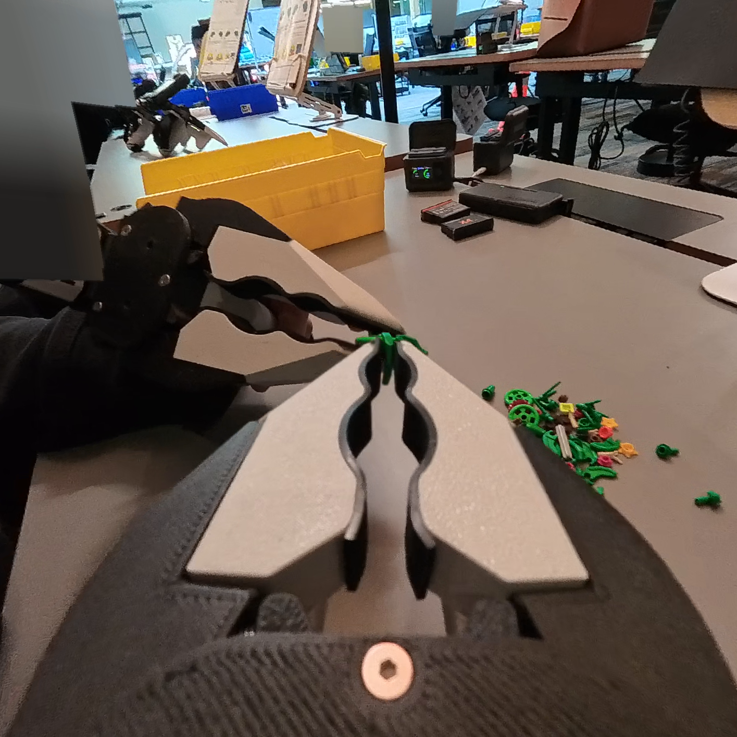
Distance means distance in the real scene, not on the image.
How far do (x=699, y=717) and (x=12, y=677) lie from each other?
261 millimetres

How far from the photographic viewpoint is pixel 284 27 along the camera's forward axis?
1.293 metres

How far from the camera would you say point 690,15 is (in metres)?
0.332

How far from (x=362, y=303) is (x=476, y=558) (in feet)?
0.392

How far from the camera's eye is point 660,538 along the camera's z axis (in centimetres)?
19.0

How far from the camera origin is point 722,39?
1.009 feet

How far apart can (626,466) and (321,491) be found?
0.704ft

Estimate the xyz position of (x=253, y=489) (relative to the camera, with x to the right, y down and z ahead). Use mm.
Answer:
(-21, 23, 79)

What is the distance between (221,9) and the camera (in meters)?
2.177

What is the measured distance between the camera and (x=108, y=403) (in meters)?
0.295

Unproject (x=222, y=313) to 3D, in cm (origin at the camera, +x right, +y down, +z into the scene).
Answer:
(-6.3, -2.4, 18.9)

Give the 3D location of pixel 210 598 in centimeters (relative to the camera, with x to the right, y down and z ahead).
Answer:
(-2.3, 3.4, 6.1)

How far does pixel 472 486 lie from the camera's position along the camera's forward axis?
77mm

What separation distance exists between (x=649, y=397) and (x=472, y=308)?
0.539 ft

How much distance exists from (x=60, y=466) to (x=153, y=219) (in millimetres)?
193

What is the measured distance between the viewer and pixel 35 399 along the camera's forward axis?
0.295 meters

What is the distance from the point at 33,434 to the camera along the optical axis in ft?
1.001
